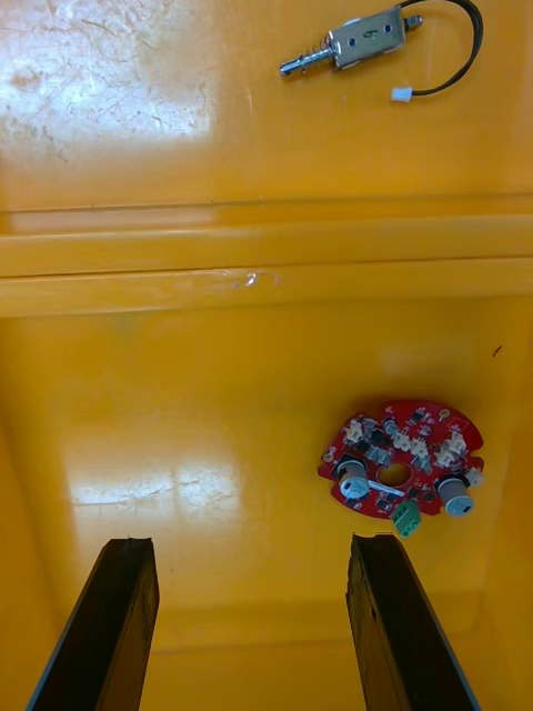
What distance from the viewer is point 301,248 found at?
156 mm

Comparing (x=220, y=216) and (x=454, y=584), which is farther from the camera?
(x=454, y=584)

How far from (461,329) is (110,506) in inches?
9.06

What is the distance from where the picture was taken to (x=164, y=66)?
0.621 ft

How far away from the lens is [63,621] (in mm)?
299

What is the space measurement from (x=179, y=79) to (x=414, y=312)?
160 millimetres

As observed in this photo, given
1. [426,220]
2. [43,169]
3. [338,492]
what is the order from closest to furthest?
[426,220], [43,169], [338,492]

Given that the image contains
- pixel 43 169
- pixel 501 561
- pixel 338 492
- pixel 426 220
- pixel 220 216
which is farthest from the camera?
pixel 501 561

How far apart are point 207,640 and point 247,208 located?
29.7 cm

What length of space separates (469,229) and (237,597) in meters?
0.272

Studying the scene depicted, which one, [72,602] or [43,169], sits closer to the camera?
[43,169]

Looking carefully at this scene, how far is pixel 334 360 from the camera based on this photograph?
0.783 ft

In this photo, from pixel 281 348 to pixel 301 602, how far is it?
0.619 feet

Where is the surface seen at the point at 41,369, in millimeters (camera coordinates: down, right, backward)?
(13, -116, -235)

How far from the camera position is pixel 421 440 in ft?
0.797

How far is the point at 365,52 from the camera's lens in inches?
7.01

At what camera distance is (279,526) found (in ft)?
0.907

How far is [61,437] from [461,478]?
23.3 cm

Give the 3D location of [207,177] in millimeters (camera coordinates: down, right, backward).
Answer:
(-79, -23, -205)

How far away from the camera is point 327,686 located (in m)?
0.288

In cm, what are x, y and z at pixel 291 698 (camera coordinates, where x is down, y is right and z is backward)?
(23.2, 2.3, -28.3)

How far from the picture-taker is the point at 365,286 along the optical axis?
0.161 metres

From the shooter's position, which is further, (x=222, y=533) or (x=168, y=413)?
(x=222, y=533)
